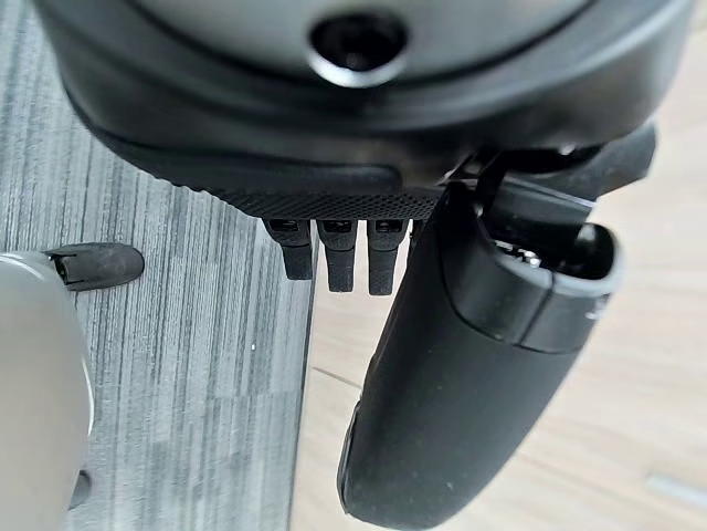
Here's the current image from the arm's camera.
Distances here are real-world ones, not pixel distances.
Quick check: how far is the spot at (217, 177) from the spot at (669, 414)? about 0.356 meters
Quick check: how far is the spot at (328, 324) from the spot at (295, 511)? about 0.412 meters
Quick check: how far is the spot at (69, 154) from the spot at (607, 70)? about 0.640 meters
What distance is the spot at (328, 324) from the camera at? about 0.665 meters
In this picture, how far from the camera is the spot at (669, 414)? about 0.265 meters
So which is further, the spot at (333, 368) or the spot at (217, 177)? the spot at (333, 368)
